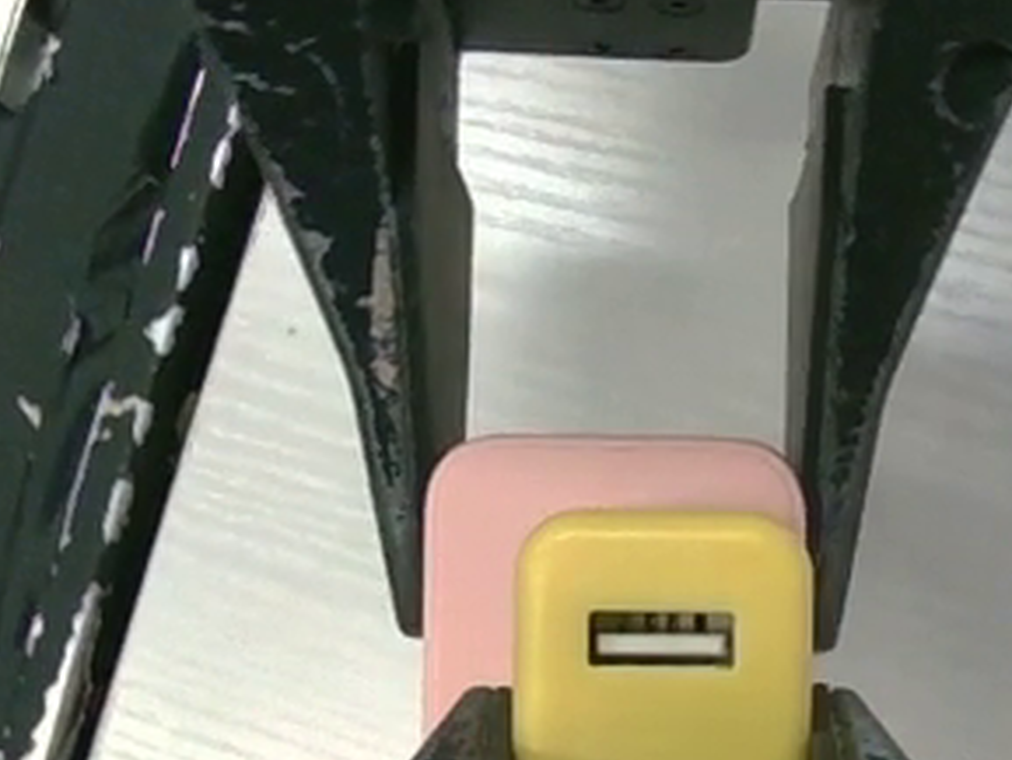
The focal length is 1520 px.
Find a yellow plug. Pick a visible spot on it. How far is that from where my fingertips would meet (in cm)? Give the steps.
Where the fingertips would meet: at (662, 715), depth ≈ 15.0 cm
Yellow plug: at (660, 660), depth ≈ 12.7 cm
Forward = object depth - fingertip depth = 12.7 - 15.0 = -2.3 cm
Right of the fingertips ≈ 0.0 cm
Down from the fingertips ≈ -0.7 cm
Distance = √(forward² + right² + down²) = √((-2.3)² + 0.0² + (-0.7)²) = 2.4 cm
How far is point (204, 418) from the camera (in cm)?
27.4
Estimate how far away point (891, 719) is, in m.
0.260
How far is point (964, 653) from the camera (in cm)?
26.0
